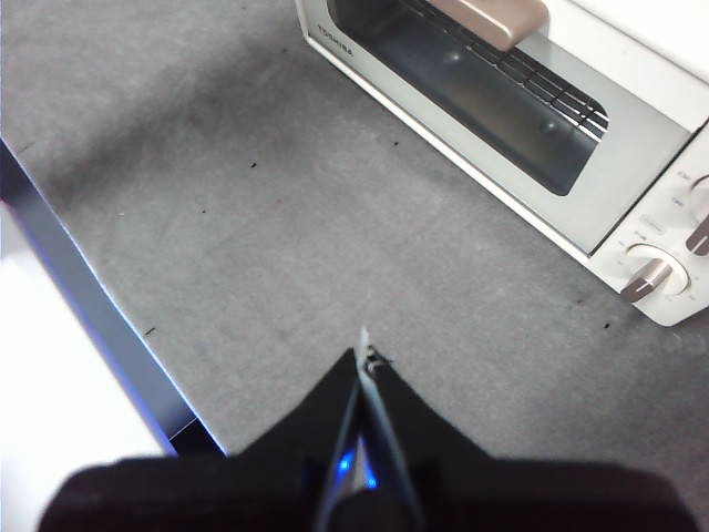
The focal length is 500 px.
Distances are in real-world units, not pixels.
Quick check: how far is the point at column 413, row 242 from the point at column 249, row 280? Roughly is fine. Write numbers in words. -> thirteen centimetres
Distance of the oven at pixel column 520, row 100 from the lens? Roughly is fine. Write numbers in words. -> forty centimetres
